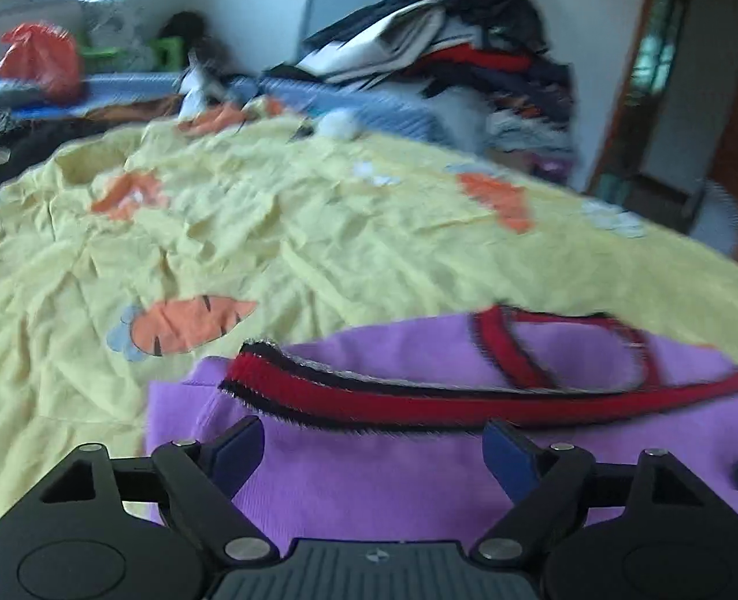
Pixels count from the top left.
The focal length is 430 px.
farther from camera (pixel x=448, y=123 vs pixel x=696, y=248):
Pixel x=448, y=123.
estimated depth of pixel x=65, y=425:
6.9 inches.
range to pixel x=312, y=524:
6.0 inches.
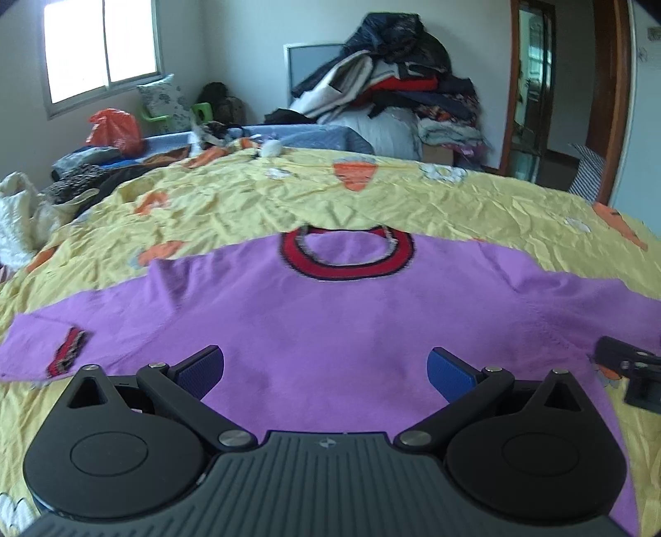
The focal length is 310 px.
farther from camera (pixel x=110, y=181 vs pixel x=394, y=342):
Pixel x=110, y=181.
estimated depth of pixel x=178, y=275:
13.5 inches.
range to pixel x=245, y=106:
98.0 inches.
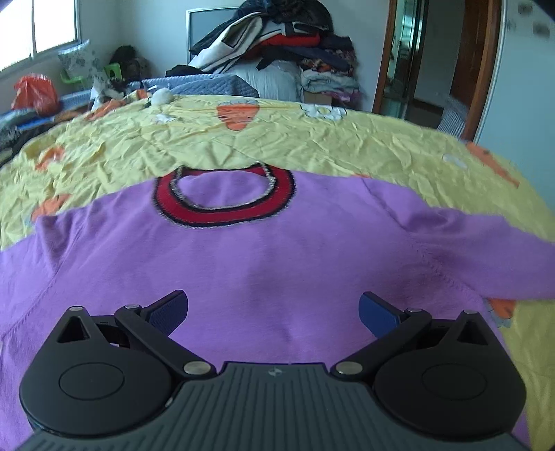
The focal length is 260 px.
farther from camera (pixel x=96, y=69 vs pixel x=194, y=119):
Pixel x=96, y=69.
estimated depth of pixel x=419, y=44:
98.2 inches.
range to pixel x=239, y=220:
9.8 inches.
